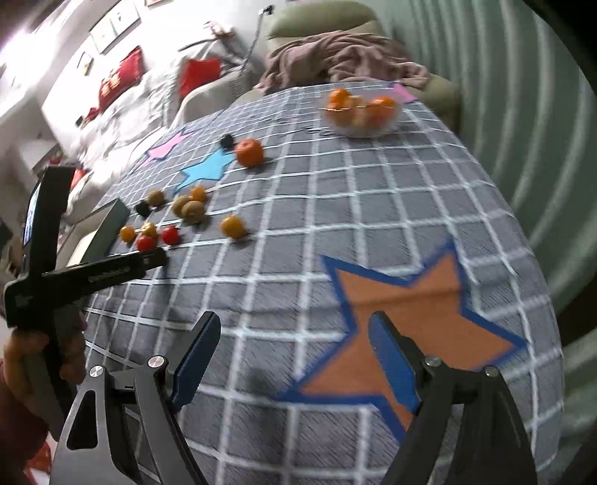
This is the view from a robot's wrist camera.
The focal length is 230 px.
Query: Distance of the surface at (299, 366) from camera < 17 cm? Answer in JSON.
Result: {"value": true}
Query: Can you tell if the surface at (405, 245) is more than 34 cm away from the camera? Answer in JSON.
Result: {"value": false}
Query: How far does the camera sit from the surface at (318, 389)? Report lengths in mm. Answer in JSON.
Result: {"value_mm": 112}
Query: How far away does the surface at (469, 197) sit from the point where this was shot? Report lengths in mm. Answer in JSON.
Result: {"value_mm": 160}
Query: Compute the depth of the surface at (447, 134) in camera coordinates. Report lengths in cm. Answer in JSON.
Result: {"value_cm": 22.8}
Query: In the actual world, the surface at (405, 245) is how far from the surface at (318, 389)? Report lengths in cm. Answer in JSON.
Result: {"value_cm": 11.4}
